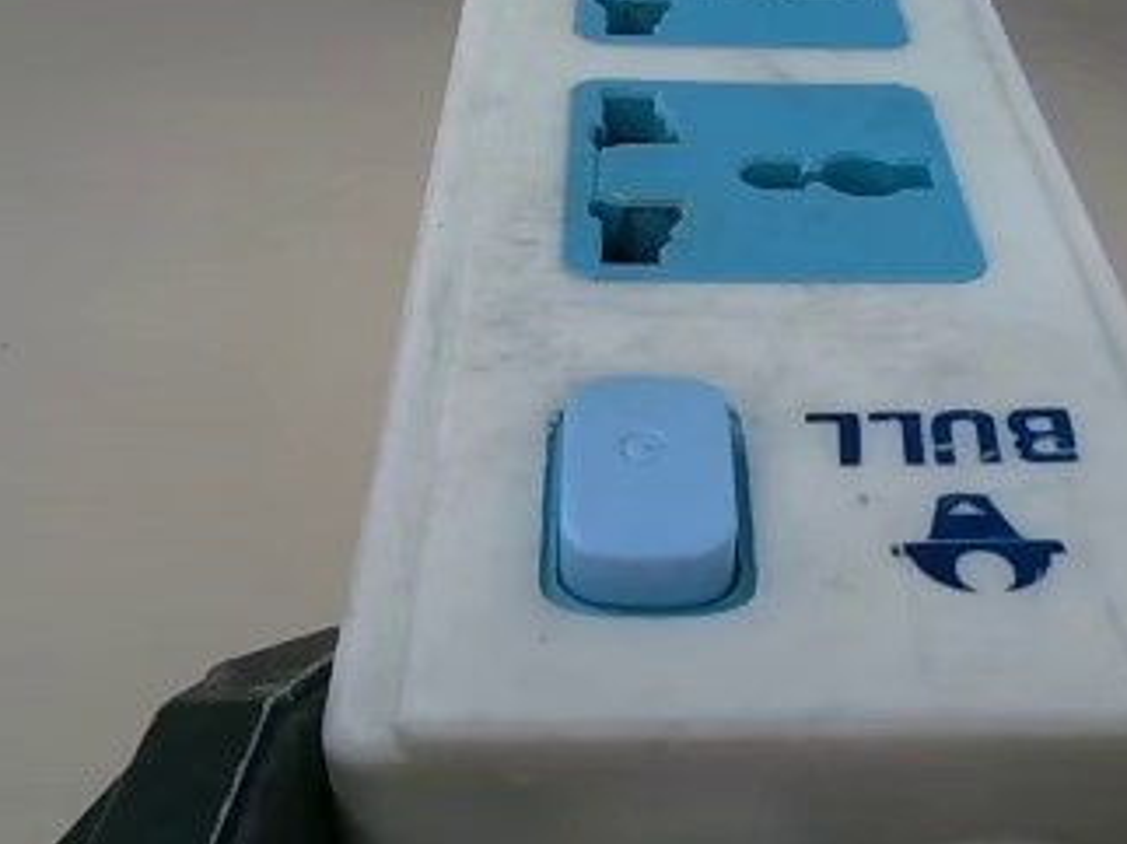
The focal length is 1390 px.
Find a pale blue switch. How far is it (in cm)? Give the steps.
Location: (645, 443)
Opposite edges: (558, 493), (736, 493)
Apparent size = 736 - 558 = 178 px
Actual size ≈ 1.0 cm
Distance = focal length · actual size / apparent size = 1390 · 1.0 / 178 = 7.8 cm
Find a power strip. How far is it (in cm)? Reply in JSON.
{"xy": [810, 625], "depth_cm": 7.6}
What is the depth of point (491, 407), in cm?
8.9
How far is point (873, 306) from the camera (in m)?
0.099
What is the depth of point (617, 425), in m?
0.082
